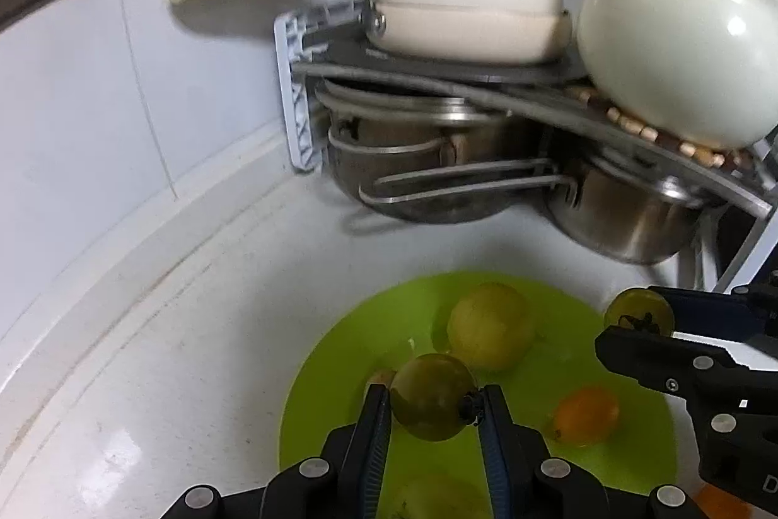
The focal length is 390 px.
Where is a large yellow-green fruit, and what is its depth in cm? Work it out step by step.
Pixel: (492, 325)
Opposite edges: (458, 301), (525, 353)
Size in pixels = √((525 − 458)² + (353 − 301)²) = 85 px
Actual size ≈ 4.7 cm
Distance from the camera = focal length × actual size / size in pixels = 390 × 4.7 / 85 = 21.6 cm
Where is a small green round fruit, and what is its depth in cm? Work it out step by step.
Pixel: (429, 388)
Opposite edges: (419, 437), (441, 355)
Size in pixels = √((441 − 419)² + (437 − 355)²) = 85 px
Actual size ≈ 2.6 cm
Distance from the camera = focal length × actual size / size in pixels = 390 × 2.6 / 85 = 11.9 cm
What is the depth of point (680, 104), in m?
0.166
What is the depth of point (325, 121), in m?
0.328
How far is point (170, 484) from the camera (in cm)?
16.8
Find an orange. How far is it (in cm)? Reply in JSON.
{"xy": [587, 416], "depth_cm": 18.0}
